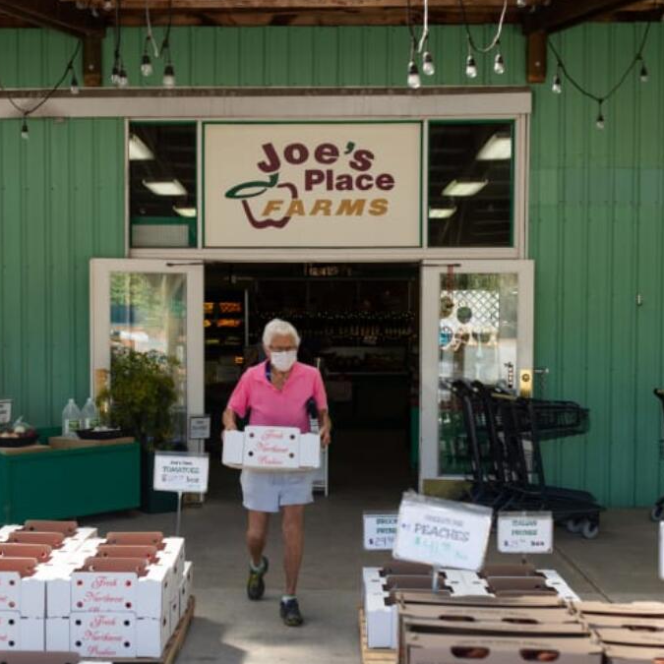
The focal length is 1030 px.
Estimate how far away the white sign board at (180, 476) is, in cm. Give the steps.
Opposite edges: (153, 473), (209, 473)
Physical span ≈ 32.6 cm
Span in pixels = 209 - 153 = 56 px
Depth = focal length * physical span / span in pixels = 1030 * 32.6 / 56 = 599.6 cm
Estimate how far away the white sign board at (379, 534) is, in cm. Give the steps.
Opposite edges: (379, 512), (379, 551)
Physical span ≈ 20.1 cm
Span in pixels = 551 - 512 = 39 px
Depth = focal length * physical span / span in pixels = 1030 * 20.1 / 39 = 530.8 cm
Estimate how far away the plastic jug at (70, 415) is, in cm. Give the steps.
Opposite edges: (72, 397), (71, 437)
Physical span ≈ 34.7 cm
Span in pixels = sqrt((72 - 71)^2 + (437 - 397)^2) = 40 px
Depth = focal length * physical span / span in pixels = 1030 * 34.7 / 40 = 893.5 cm
